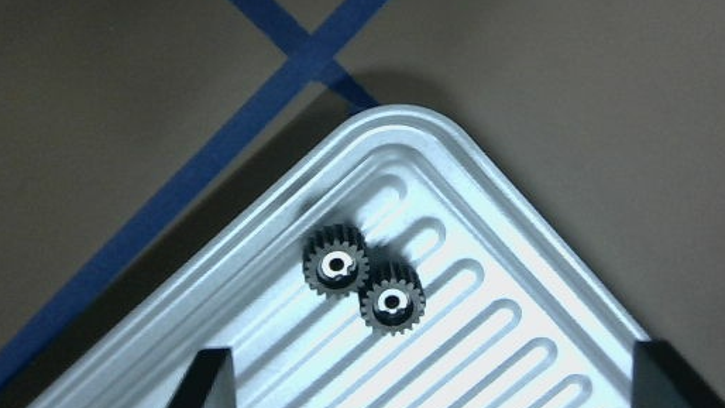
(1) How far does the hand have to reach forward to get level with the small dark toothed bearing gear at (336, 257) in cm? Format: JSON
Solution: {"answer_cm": 4.9}
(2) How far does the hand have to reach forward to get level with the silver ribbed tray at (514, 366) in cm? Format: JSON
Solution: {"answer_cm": 6.5}
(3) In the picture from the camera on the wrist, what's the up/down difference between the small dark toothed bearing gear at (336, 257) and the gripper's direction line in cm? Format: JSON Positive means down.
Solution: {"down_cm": -1.0}
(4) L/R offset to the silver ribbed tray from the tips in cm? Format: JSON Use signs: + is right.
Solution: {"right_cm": 3.4}
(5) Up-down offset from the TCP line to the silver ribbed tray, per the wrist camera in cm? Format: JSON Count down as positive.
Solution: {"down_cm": 3.4}
